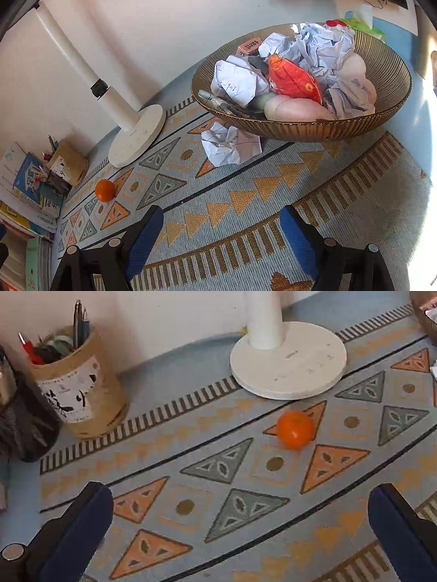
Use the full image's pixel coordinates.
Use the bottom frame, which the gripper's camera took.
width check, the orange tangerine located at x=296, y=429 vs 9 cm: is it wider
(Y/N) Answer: N
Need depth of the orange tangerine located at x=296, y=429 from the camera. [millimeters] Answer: Close to 309 mm.
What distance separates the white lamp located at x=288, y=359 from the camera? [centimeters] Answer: I'd say 40.9 cm.
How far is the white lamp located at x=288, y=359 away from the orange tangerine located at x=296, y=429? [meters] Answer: roughly 0.128 m
